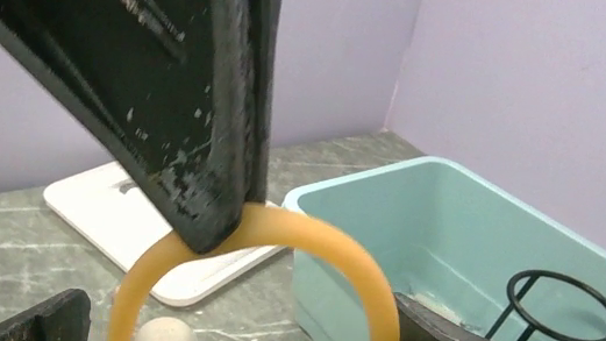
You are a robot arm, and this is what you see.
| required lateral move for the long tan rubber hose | right |
